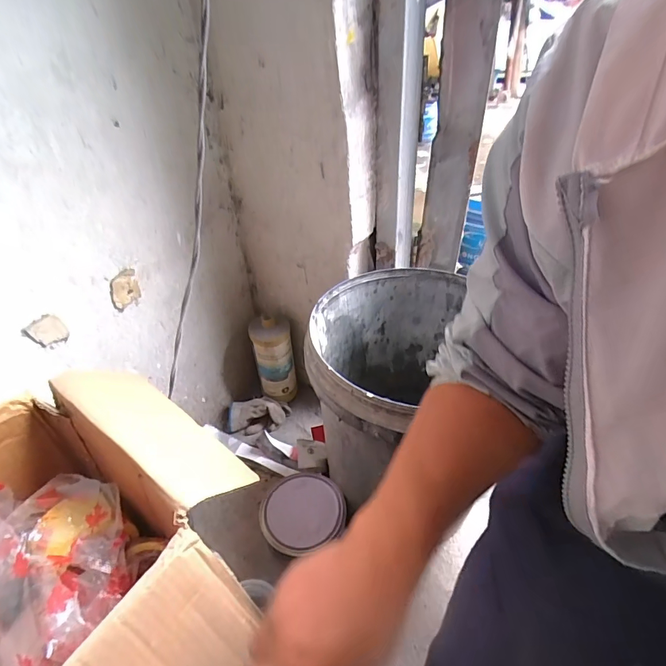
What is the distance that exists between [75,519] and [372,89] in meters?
0.67

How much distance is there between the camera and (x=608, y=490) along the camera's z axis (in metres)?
0.20

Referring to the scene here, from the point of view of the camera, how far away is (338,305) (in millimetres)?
622

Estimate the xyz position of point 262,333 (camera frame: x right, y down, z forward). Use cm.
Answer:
(-13.8, 0.1, 76.2)

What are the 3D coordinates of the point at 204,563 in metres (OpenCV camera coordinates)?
(-0.113, 0.203, 0.344)

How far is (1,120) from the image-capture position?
1.330 feet

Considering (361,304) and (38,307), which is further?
(361,304)

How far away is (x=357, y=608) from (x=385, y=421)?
206 mm

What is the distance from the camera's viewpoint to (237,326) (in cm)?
82.2

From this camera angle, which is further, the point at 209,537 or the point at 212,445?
the point at 209,537

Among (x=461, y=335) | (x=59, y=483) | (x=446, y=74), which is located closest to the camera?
(x=461, y=335)

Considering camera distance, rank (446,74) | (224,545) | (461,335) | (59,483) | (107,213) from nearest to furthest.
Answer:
(461,335)
(59,483)
(107,213)
(446,74)
(224,545)

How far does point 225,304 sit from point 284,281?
0.12m

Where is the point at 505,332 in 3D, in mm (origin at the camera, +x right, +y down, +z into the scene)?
(123, -1, 280)

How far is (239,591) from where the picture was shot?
1.178ft

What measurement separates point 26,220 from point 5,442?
0.25 metres

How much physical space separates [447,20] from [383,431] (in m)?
0.58

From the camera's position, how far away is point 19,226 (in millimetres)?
445

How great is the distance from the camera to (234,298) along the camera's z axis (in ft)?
2.54

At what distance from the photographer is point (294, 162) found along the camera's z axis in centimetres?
60.2

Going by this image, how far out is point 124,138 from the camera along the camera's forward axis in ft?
1.70

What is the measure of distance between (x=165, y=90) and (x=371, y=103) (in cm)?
28.5

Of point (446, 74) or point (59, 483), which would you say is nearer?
point (59, 483)
